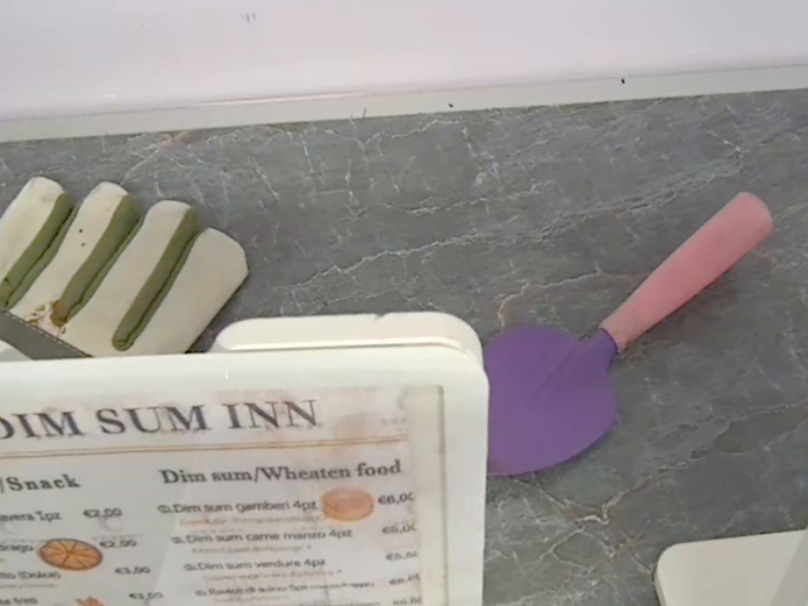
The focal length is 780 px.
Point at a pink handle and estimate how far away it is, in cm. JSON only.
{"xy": [734, 228], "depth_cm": 40.7}
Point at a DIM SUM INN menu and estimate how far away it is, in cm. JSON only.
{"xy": [192, 558], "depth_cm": 21.8}
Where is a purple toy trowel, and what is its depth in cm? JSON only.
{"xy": [548, 384], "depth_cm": 40.3}
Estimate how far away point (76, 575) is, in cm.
22.2
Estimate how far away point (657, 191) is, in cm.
46.7
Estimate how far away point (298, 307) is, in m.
0.435
